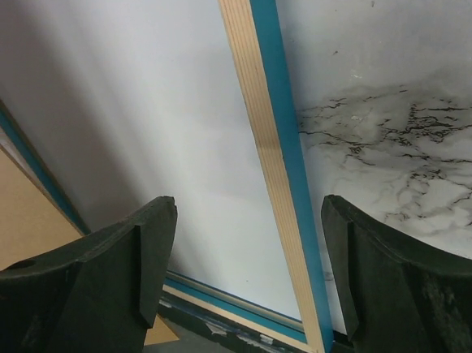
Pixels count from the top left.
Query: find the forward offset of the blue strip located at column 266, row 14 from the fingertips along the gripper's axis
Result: 51mm
